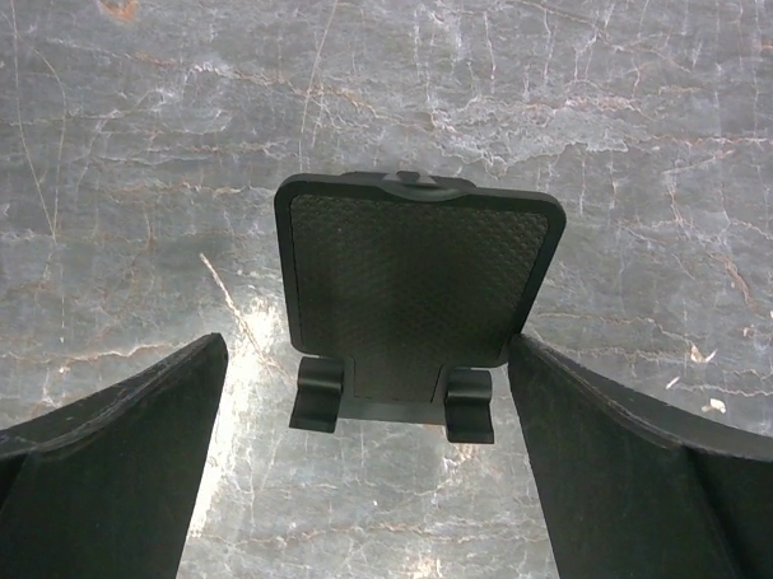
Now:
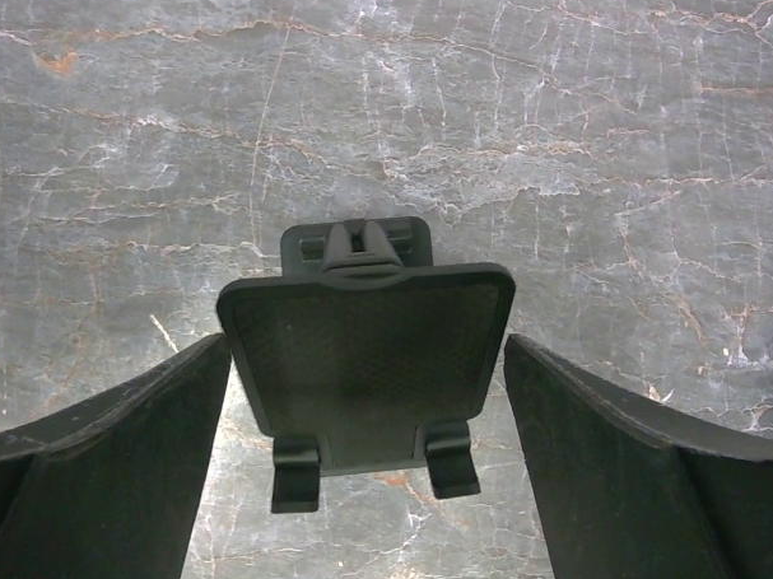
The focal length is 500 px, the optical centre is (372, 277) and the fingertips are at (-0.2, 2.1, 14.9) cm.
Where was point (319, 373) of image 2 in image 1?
[358, 286]
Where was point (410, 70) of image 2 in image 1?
[461, 23]
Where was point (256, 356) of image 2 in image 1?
[303, 258]
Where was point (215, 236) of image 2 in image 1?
[265, 180]
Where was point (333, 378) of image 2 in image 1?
[370, 294]
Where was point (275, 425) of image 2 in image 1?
[306, 340]
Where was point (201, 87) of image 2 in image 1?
[256, 35]
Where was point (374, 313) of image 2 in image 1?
[423, 228]
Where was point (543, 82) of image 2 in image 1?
[595, 37]
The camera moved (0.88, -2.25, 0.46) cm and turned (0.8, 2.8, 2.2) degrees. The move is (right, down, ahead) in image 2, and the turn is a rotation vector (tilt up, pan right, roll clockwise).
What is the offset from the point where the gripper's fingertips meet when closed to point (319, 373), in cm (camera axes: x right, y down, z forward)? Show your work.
Match in image 1: (358, 286)
Lens distortion: small
Corrected for the turn = (358, 286) rotated by (-0.8, -2.8, -2.2) degrees = (334, 294)
Shift in y = 294 - 373 = -79 px
Pixels from centre = 294 - 277 = 17 px
Depth = (focal length * move down - pixels from centre * move ahead) / shift = (500 * (-2.25) - 17 * 0.46) / (-79) = (-1125 - 7.82) / (-79) = -1132.82 / (-79) = 14.3 cm
Right of the camera = (x - centre x) * depth / focal length = (319 - 372) * 14.3 / 500 = -1.5 cm
Down from the camera = (y - centre y) * depth / focal length = (373 - 277) * 14.3 / 500 = 2.7 cm
From the fingertips = (right, down, depth) - fingertips = (-1.5, 2.7, 14.3) - (-0.2, 2.1, 14.9) = (-1.3, 0.6, -0.6) cm
Would the fingertips close on that exact spot? yes
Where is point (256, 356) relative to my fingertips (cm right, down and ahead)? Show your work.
Match in image 1: (303, 258)
Lens distortion: small
Corrected for the turn = (303, 258) rotated by (-0.8, -2.8, -2.2) degrees = (277, 268)
Shift in y = 268 - 356 = -88 px
Pixels from centre = 268 - 277 = -9 px
Depth = (focal length * move down - pixels from centre * move ahead) / shift = (500 * (-2.25) - (-9) * 0.46) / (-88) = (-1125 - (-4.14)) / (-88) = -1120.86 / (-88) = 12.7 cm
Right of the camera = (x - centre x) * depth / focal length = (256 - 372) * 12.7 / 500 = -2.9 cm
Down from the camera = (y - centre y) * depth / focal length = (356 - 277) * 12.7 / 500 = 2.0 cm
From the fingertips = (right, down, depth) - fingertips = (-2.9, 2.0, 12.7) - (-0.2, 2.1, 14.9) = (-2.7, -0.1, -2.2) cm
Would the fingertips close on that exact spot? maybe
